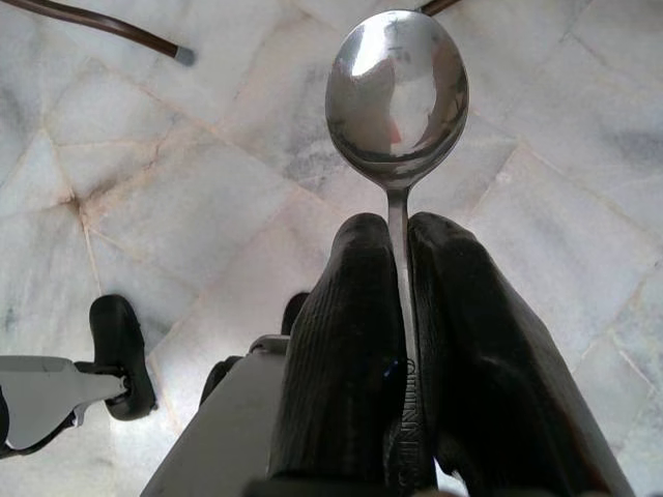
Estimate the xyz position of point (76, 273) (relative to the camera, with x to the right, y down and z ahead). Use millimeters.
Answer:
(-420, 55, 681)

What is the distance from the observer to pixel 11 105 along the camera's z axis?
0.714m

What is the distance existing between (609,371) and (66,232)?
897 mm

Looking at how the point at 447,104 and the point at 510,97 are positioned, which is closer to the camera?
the point at 447,104

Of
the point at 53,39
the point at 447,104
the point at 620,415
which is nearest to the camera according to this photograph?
the point at 447,104

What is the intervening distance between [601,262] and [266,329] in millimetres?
537

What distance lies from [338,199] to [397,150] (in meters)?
0.565

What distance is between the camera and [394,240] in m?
0.102

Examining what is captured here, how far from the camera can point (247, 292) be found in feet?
2.186

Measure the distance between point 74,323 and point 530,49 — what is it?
0.872 m

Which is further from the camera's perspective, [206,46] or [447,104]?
[206,46]

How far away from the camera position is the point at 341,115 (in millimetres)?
112

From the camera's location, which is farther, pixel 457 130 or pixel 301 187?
pixel 301 187

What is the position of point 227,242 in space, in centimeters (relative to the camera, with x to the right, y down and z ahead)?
(-16.9, 0.4, 67.4)

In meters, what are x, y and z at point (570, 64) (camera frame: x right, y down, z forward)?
(0.389, -0.287, 0.679)

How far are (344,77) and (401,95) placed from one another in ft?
0.053

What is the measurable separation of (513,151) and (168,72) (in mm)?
586

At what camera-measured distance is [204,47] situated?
70.5 cm

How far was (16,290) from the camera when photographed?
684 mm

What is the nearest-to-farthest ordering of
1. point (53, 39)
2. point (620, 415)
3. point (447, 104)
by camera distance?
point (447, 104) → point (620, 415) → point (53, 39)

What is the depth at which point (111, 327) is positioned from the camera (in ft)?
2.091

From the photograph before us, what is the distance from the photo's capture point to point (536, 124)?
0.671m

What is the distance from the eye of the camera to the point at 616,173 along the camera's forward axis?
661mm
